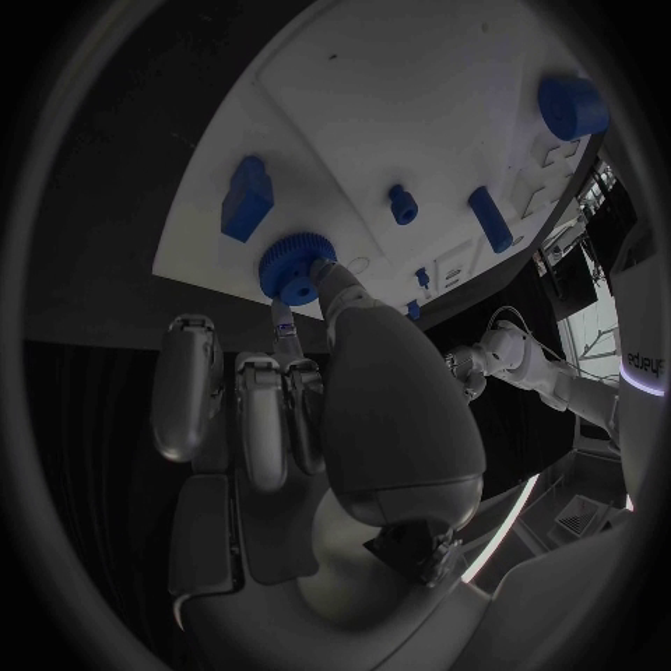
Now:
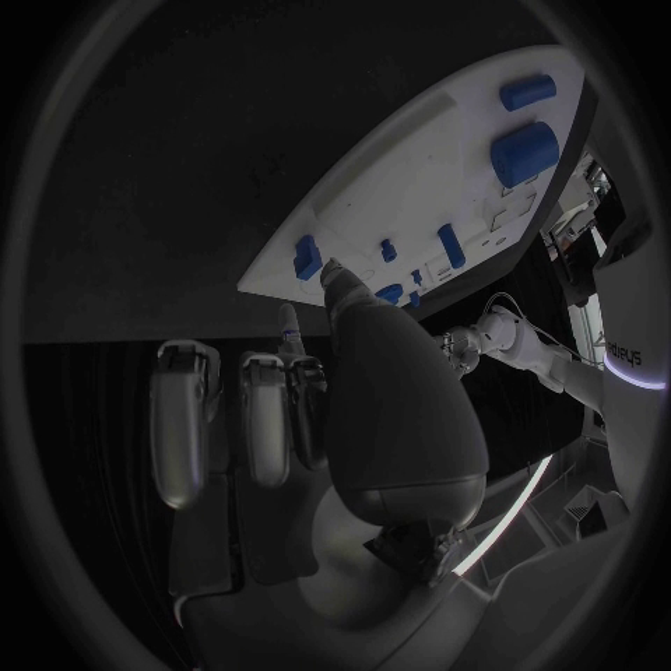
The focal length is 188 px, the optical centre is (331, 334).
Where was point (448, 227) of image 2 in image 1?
[482, 191]
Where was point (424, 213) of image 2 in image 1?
[461, 151]
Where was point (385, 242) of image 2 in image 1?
[396, 189]
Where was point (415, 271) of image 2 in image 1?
[421, 270]
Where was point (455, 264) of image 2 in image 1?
[494, 245]
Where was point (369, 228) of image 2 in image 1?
[376, 149]
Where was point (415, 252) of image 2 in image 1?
[434, 229]
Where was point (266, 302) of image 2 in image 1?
[212, 296]
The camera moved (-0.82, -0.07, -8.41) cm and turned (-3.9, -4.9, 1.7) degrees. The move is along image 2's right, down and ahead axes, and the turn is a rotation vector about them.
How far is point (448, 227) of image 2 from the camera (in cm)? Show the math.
In image 1: (482, 191)
Lens distortion: too large to triangulate
Estimated depth ≈ 16.2 cm
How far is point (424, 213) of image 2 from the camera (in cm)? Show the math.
In image 1: (461, 151)
Lens distortion: too large to triangulate
Estimated depth ≈ 14.1 cm
